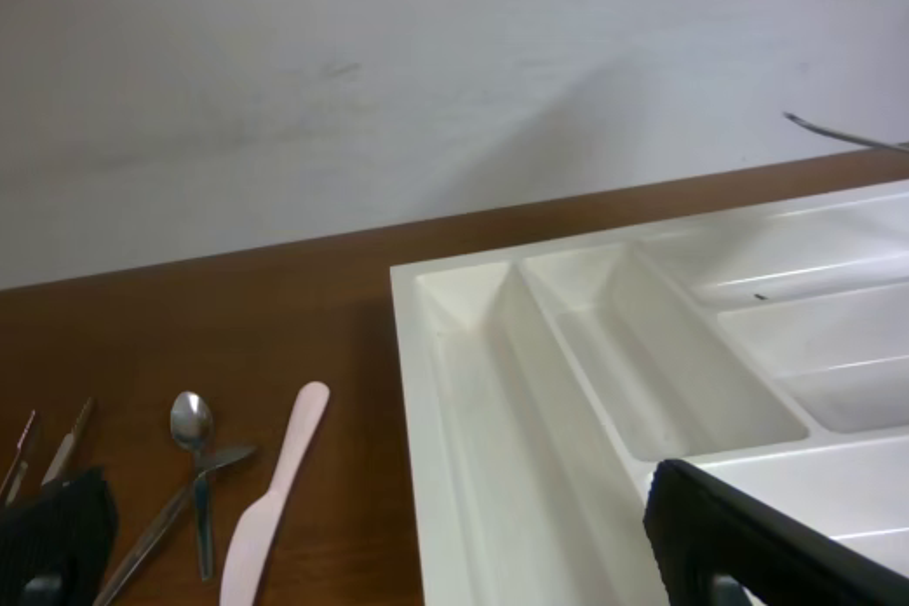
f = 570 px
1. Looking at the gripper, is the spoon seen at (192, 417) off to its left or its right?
left
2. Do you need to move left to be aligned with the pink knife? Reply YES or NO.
YES
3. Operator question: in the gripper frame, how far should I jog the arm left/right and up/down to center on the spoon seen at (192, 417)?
left 126 mm; down 162 mm
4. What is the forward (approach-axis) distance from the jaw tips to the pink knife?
~142 mm
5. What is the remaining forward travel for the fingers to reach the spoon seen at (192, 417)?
~224 mm
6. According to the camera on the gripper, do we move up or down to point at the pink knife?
down
